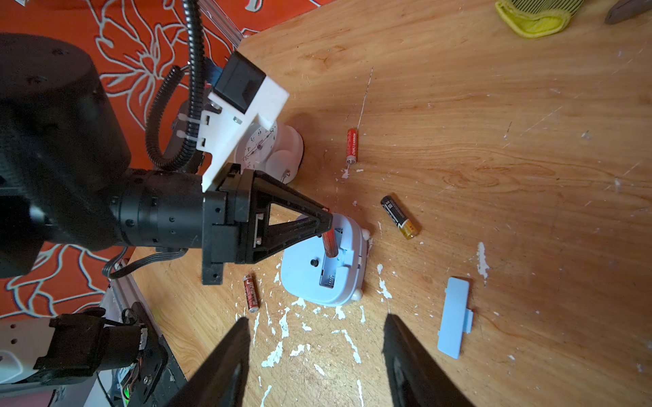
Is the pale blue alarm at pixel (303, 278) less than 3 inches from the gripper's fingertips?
no

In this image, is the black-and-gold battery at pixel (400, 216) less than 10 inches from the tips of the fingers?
yes

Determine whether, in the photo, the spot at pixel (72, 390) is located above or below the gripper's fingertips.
below

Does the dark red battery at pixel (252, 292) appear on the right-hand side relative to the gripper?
no

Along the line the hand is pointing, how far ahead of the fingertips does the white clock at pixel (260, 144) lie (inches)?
12.1 inches

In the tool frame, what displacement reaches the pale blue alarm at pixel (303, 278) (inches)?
0.7 inches left, 3.5 inches down, 4.6 inches forward

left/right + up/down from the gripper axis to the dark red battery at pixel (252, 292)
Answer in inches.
3.7 inches left, 6.4 inches down

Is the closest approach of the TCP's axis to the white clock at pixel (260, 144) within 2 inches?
no

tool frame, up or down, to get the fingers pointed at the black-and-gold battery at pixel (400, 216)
down

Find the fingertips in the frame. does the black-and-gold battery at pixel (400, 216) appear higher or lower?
higher

